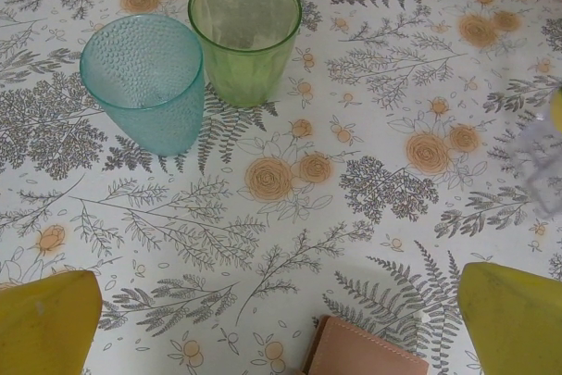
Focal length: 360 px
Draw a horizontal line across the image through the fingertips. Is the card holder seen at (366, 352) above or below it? below
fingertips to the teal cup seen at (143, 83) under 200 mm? no
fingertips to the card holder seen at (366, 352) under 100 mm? no
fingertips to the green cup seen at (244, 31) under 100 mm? no
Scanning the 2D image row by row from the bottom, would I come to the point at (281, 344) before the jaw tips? yes
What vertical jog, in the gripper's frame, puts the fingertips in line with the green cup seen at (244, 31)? up 29 mm
